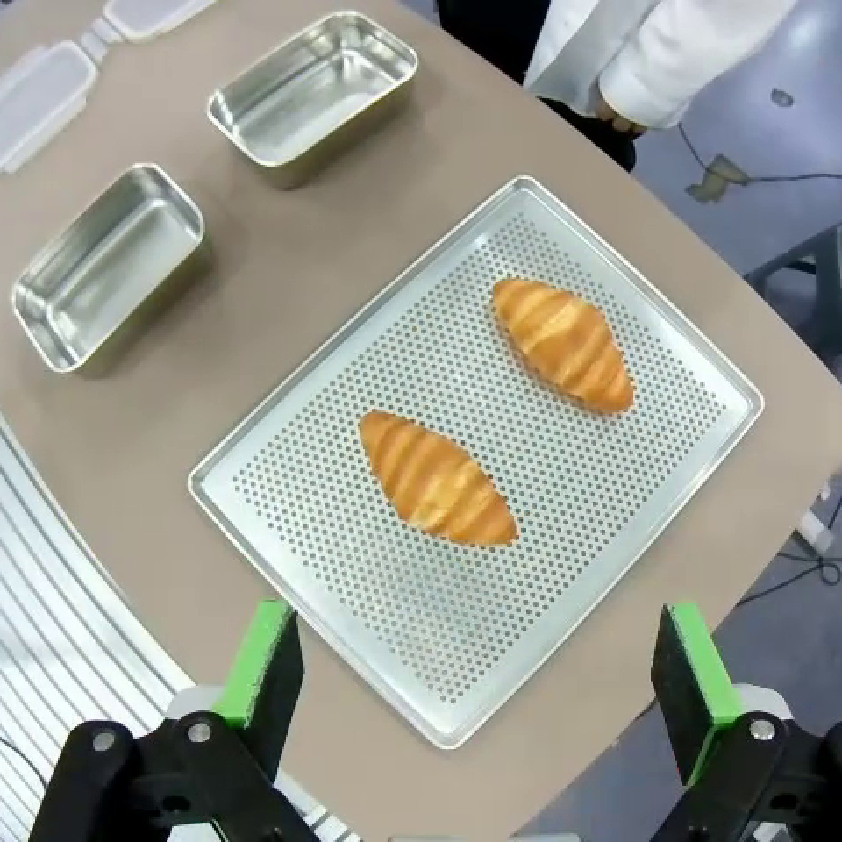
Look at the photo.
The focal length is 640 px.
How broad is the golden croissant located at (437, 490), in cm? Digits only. 6.7
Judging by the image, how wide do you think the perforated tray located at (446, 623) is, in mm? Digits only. 410
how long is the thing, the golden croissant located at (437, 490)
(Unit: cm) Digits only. 13.6
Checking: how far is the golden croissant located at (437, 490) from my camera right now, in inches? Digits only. 18.2
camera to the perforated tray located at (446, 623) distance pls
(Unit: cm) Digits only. 49.1
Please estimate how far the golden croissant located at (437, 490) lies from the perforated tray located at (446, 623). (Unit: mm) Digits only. 113
